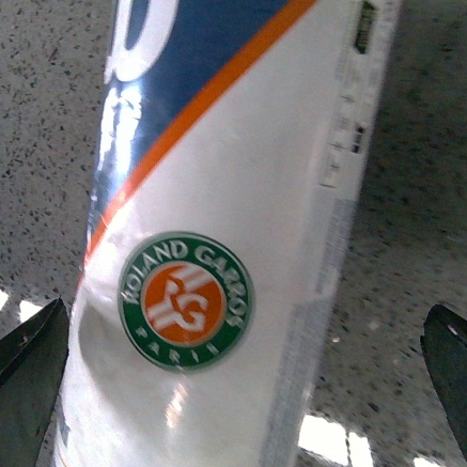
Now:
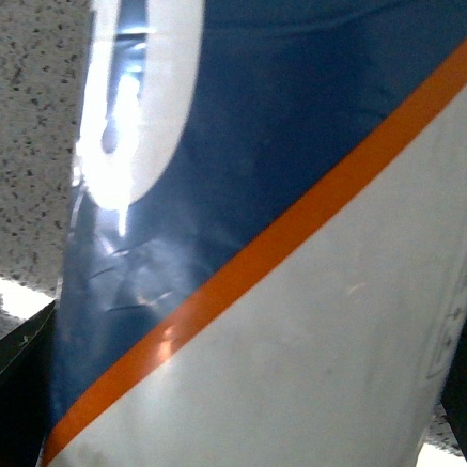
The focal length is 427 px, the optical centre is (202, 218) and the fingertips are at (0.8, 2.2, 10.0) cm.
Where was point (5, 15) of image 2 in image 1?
[46, 8]
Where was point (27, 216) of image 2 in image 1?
[58, 162]
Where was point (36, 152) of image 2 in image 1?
[68, 111]
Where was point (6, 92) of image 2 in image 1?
[45, 66]
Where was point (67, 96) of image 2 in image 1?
[93, 67]
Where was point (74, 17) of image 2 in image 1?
[99, 8]
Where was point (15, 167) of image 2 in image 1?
[51, 124]
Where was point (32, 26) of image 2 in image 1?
[67, 15]
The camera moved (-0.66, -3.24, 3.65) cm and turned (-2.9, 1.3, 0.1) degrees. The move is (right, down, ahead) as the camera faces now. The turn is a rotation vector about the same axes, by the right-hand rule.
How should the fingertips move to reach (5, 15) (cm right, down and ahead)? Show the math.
In image 1: (46, 8)
Lens distortion: small
Without the rotation = (46, 8) rotated by (2.9, -1.3, -0.1) degrees = (30, -21)
Shift in y = -21 - 15 = -36 px
Pixels from centre = -21 - 218 = -239 px
Depth = (focal length × move down - pixels from centre × move ahead) / shift = (427 × (-3.24) - (-239) × 3.65) / (-36) = (-1383.48 - (-872.35)) / (-36) = -511.13 / (-36) = 14.2 cm
Right of the camera = (x - centre x) × depth / focal length = (5 - 202) × 14.2 / 427 = -6.6 cm
Down from the camera = (y - centre y) × depth / focal length = (15 - 218) × 14.2 / 427 = -6.8 cm
From the fingertips = (right, down, depth) - fingertips = (-6.6, -6.8, 14.2) - (0.8, 2.2, 10.0) = (-7.4, -9.0, 4.2) cm
Would closing now pinch that exact spot? no
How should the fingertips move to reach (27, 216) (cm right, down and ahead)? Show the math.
In image 1: (58, 162)
Lens distortion: small
Without the rotation = (58, 162) rotated by (2.9, -1.3, -0.1) degrees = (46, 140)
Shift in y = 140 - 216 = -76 px
Pixels from centre = 140 - 218 = -78 px
Depth = (focal length × move down - pixels from centre × move ahead) / shift = (427 × (-3.24) - (-78) × 3.65) / (-76) = (-1383.48 - (-284.7)) / (-76) = -1098.78 / (-76) = 14.5 cm
Right of the camera = (x - centre x) × depth / focal length = (27 - 202) × 14.5 / 427 = -5.9 cm
Down from the camera = (y - centre y) × depth / focal length = (216 - 218) × 14.5 / 427 = -0.1 cm
From the fingertips = (right, down, depth) - fingertips = (-5.9, -0.1, 14.5) - (0.8, 2.2, 10.0) = (-6.7, -2.3, 4.5) cm
Would closing now pinch that exact spot? no
